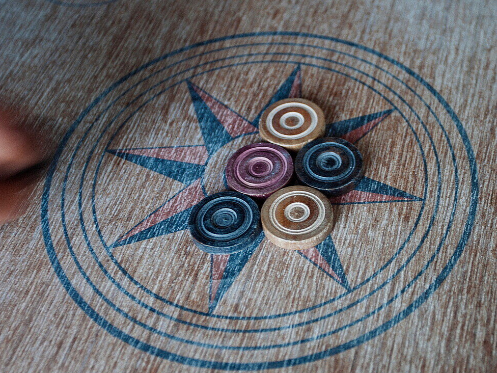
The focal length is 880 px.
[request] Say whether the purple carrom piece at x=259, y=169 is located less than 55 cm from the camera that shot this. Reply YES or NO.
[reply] YES
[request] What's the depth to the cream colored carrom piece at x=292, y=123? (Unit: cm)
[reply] ~41.5 cm
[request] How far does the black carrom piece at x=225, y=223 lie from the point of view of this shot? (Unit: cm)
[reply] ~38.9 cm
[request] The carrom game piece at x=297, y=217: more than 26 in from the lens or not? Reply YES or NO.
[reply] NO
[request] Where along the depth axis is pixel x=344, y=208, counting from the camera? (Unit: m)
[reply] ~0.393 m
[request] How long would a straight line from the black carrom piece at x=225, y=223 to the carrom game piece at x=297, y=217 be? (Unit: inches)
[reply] ~1.2 in
